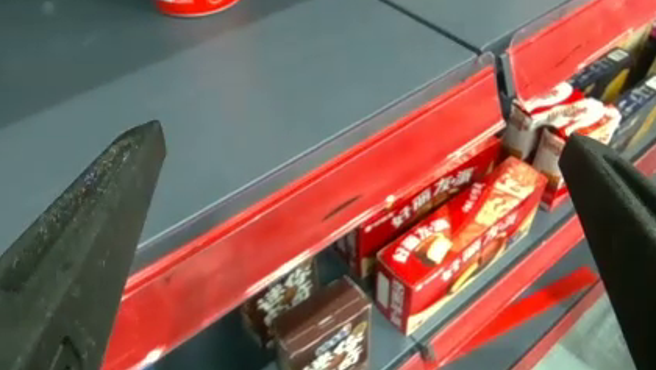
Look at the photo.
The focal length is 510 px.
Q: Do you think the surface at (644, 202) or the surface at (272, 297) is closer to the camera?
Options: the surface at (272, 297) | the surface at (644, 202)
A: the surface at (644, 202)
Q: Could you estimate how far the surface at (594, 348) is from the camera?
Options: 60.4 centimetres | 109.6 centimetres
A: 109.6 centimetres
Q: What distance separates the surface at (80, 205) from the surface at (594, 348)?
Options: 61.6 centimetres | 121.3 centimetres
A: 121.3 centimetres
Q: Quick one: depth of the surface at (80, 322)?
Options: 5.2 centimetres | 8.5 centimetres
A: 8.5 centimetres
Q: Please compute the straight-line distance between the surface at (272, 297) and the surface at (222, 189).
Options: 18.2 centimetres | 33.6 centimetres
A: 33.6 centimetres
